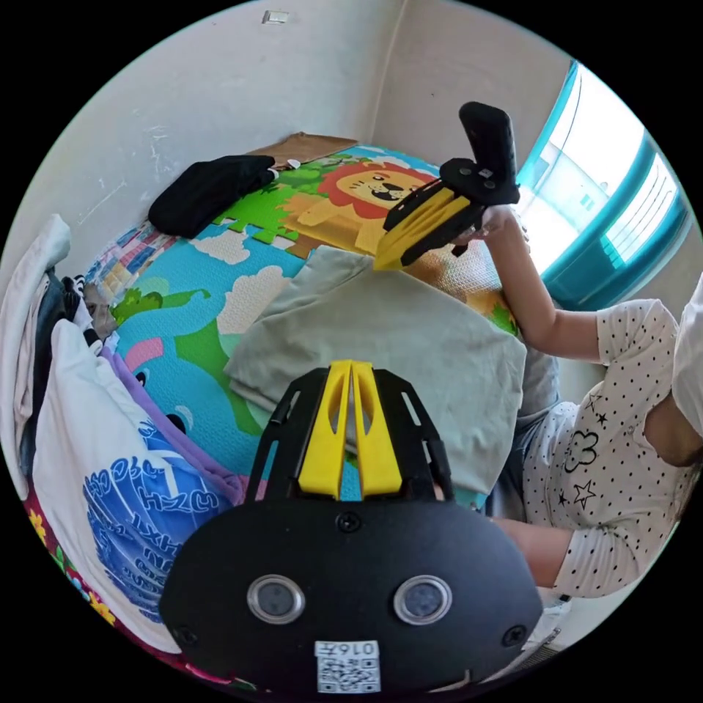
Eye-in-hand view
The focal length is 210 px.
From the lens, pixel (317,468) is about 6.4cm away.
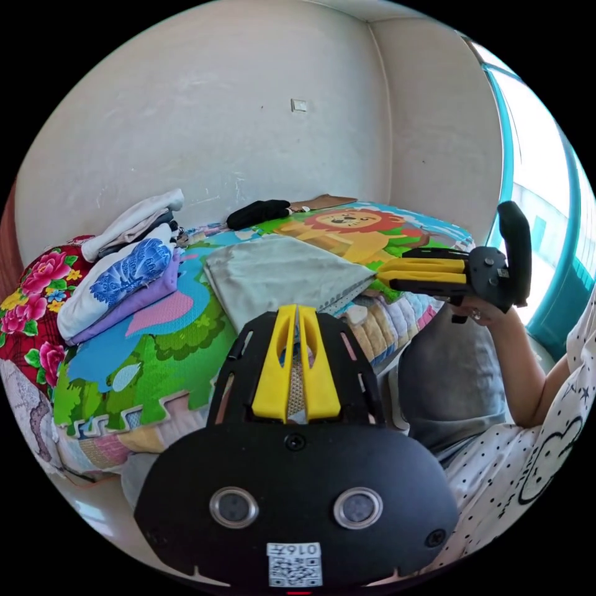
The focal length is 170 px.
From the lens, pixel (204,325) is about 30.1cm away.
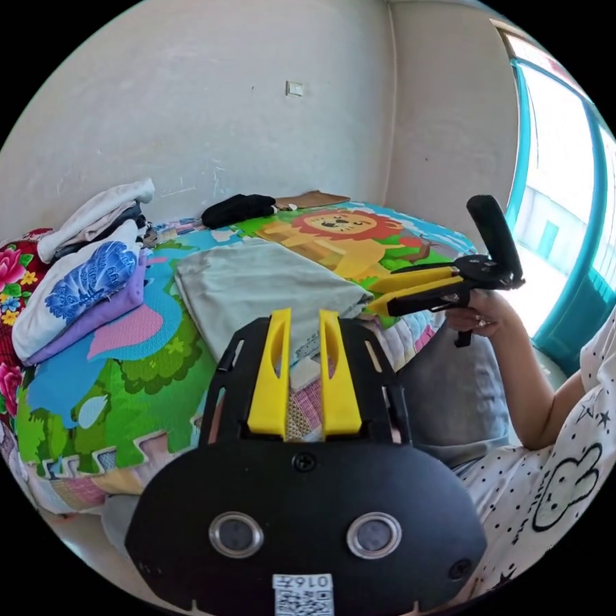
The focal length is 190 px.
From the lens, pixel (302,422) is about 25.4cm away.
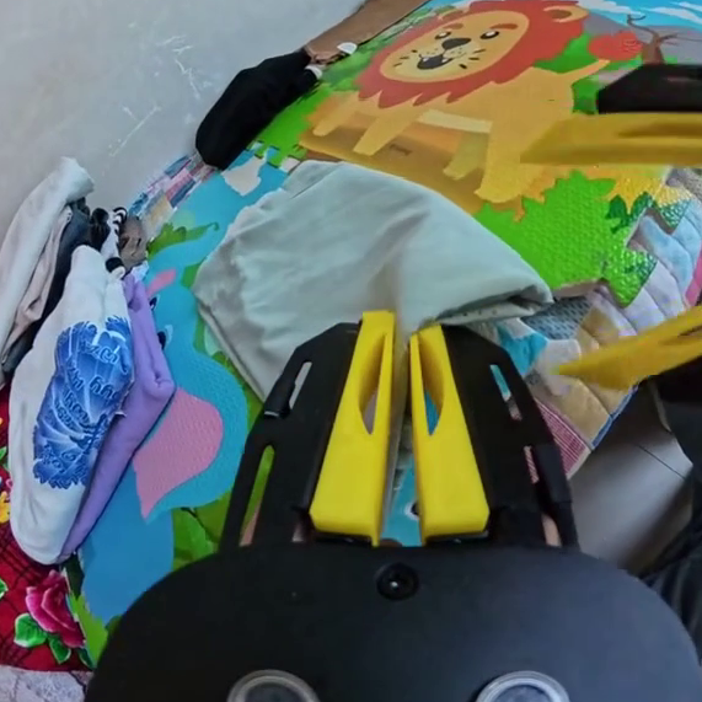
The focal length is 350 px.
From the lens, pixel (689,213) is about 20.8cm away.
